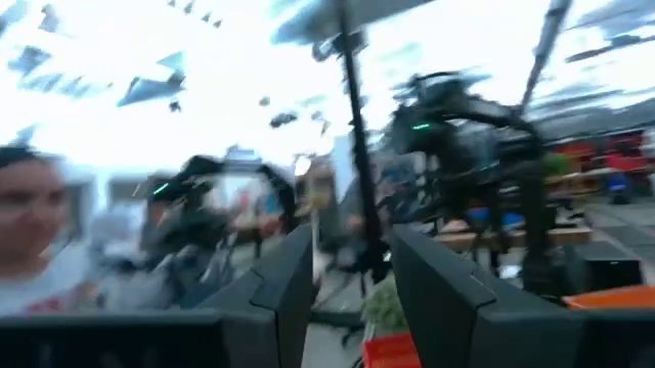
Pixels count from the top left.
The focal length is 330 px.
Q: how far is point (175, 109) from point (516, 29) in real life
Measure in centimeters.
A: 388.9 cm.
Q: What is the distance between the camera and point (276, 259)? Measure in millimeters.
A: 79 mm.
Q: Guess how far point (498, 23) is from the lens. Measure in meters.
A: 3.679 m.
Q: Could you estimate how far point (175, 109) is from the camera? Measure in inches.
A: 145.2 in.
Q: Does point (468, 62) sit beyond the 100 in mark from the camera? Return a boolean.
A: True
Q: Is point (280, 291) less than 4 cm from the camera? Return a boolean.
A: False
